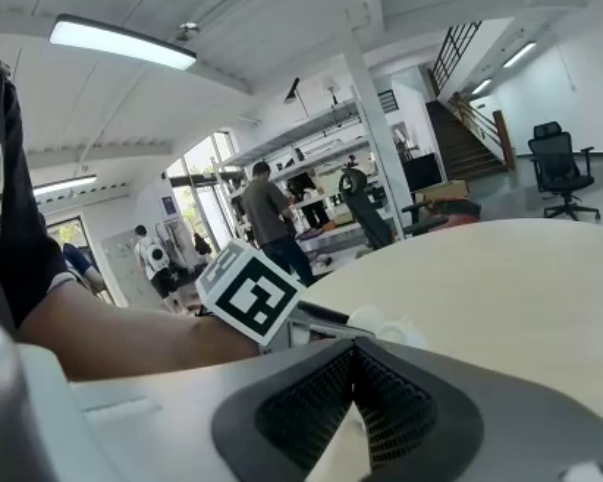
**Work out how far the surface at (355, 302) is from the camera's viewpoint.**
~0.56 metres

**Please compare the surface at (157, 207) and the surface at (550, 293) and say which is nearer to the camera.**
the surface at (550, 293)

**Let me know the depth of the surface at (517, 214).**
~2.01 metres

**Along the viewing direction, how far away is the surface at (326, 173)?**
~2.37 metres

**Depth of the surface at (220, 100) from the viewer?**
~3.00 metres

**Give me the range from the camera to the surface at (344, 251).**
~2.99 metres

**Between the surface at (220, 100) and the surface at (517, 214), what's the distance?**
~4.50 metres

